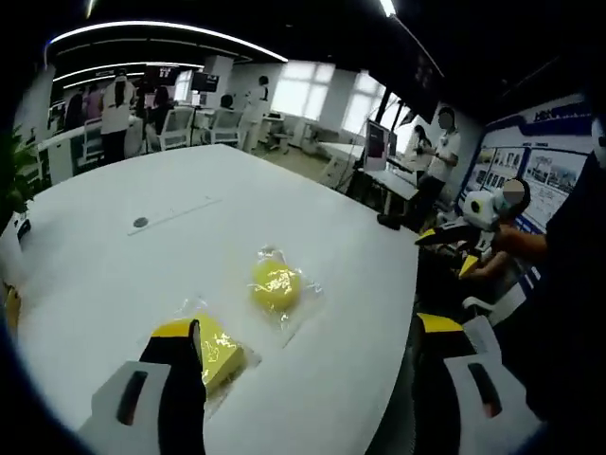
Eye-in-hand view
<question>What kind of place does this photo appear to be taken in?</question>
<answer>An indoor office or lab</answer>
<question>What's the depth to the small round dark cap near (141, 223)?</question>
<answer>Close to 35.1 centimeters.</answer>
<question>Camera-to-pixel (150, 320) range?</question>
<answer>About 20.2 centimeters.</answer>
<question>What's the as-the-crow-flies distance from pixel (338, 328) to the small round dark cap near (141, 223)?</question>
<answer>They're about 47.4 centimeters apart.</answer>
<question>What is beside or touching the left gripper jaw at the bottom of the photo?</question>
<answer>A yellow block-shaped item in clear plastic wrapping is right beside the left jaw.</answer>
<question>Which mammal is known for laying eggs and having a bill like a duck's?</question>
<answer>The platypus lays eggs and has a duck-like bill.</answer>
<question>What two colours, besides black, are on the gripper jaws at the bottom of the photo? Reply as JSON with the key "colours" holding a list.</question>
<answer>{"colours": ["yellow", "white"]}</answer>
